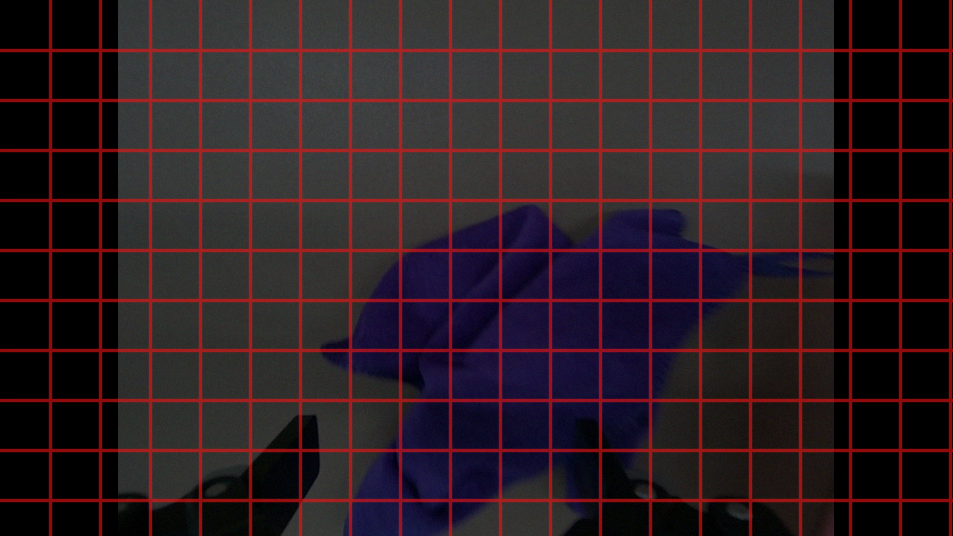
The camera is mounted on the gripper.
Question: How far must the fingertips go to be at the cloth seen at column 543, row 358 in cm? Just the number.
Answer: 5.0

